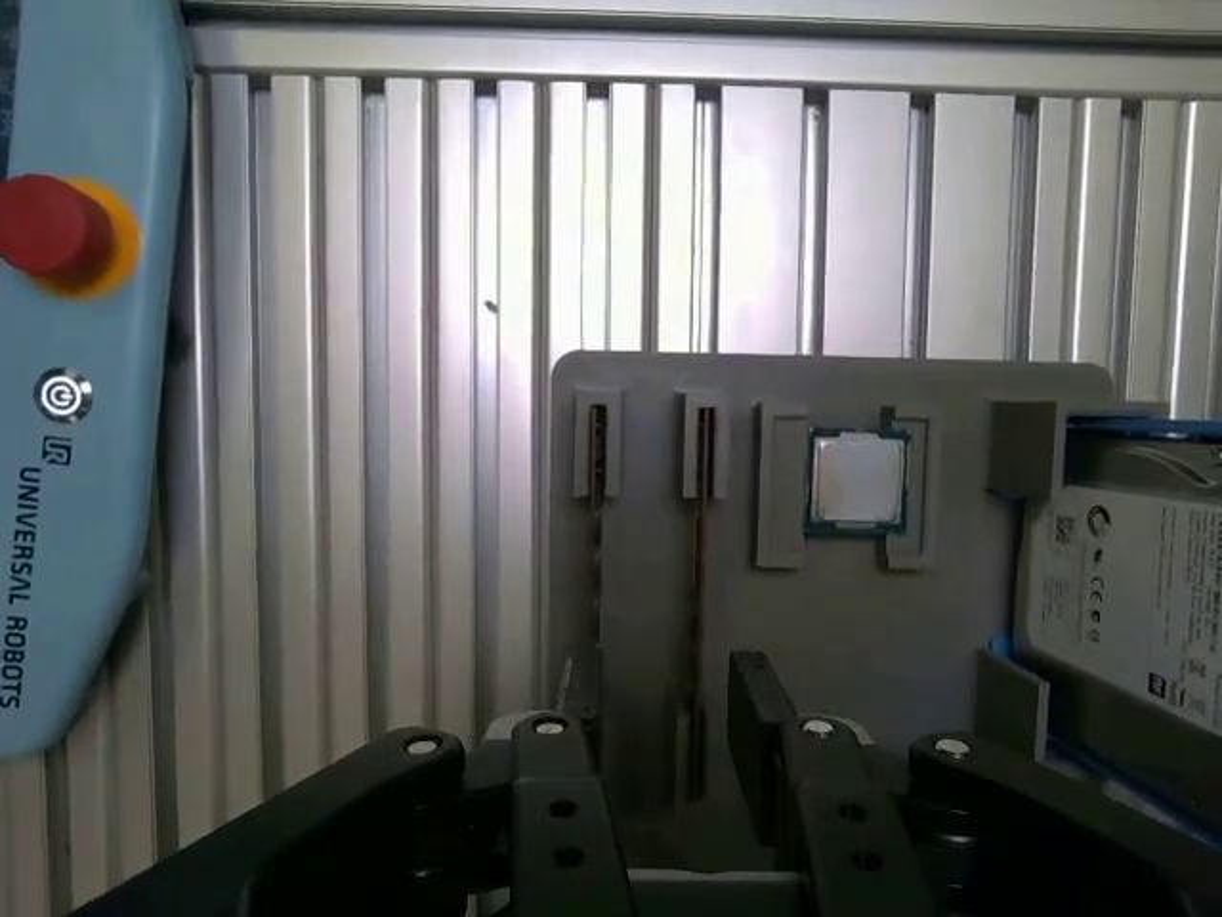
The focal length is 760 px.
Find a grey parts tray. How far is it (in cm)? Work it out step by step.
Pixel: (871, 625)
Edge pixels: (550, 580), (1008, 592)
Span in pixels = √((1008 − 550)² + (592 − 580)²) = 458 px
Actual span ≈ 17.0 cm
Depth = focal length × actual span ÷ span in pixels = 760 × 17.0 ÷ 458 = 28.2 cm
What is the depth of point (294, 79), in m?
0.263
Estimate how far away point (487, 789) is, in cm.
10.5
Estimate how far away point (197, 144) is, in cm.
26.3
